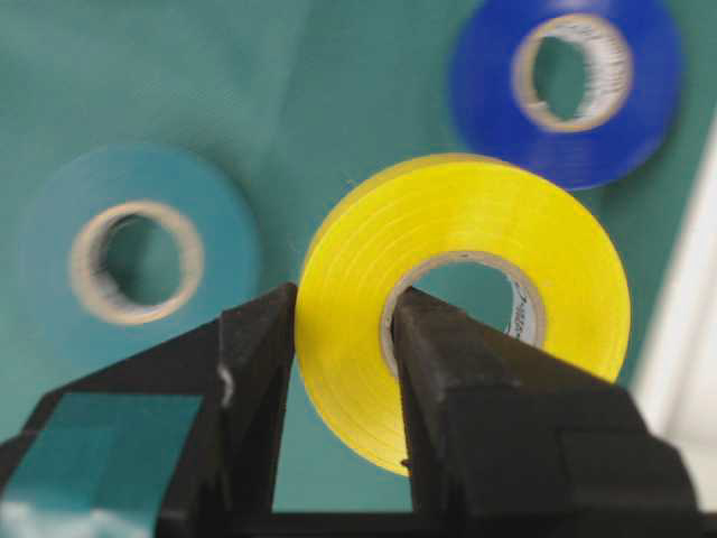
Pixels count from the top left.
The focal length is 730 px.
Check whether the spot at x=577, y=146 lies at a greater depth than the spot at x=368, y=242. Reply YES or NO.
YES.
Compute the depth of the spot at x=504, y=116 in camera coordinates.
233 millimetres.
Where along the depth axis is the spot at x=658, y=308, counting from the camera?
264 millimetres.
i need the depth for the spot at x=238, y=36
237 millimetres.
Depth of the spot at x=54, y=360 from the viewer?
238 millimetres.
What distance is the spot at x=101, y=113 from the camera at?
234 millimetres.
